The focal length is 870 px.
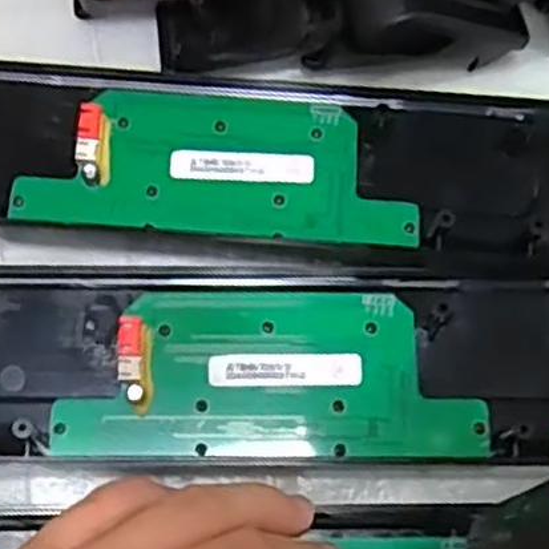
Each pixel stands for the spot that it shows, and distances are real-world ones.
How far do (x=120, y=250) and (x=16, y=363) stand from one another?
53 mm

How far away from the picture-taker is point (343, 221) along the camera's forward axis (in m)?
0.299

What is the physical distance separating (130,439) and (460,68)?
0.182 meters

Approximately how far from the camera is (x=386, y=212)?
30.1 cm

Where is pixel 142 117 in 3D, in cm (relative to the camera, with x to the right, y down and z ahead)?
(-4.6, -5.5, 30.6)

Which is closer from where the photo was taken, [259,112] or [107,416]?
[107,416]

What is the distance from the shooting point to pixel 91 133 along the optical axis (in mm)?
296

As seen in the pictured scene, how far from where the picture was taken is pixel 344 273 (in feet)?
0.982

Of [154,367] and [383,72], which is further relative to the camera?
[383,72]

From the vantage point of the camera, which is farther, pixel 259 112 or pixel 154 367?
pixel 259 112

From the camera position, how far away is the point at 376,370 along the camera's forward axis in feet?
0.923

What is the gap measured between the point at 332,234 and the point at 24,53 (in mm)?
134

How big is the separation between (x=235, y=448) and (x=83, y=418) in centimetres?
5.0

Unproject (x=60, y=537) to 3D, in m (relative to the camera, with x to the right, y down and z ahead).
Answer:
(-0.057, 0.070, 0.223)

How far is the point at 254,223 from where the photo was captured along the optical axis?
29.6 centimetres

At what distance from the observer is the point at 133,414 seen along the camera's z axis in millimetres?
272

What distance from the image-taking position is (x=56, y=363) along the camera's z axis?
0.283 metres

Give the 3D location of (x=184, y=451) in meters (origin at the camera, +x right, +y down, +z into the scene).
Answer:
(-0.029, 0.056, 0.271)

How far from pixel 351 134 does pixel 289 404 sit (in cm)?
9.9

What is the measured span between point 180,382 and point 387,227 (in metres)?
0.088

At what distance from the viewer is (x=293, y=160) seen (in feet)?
1.002
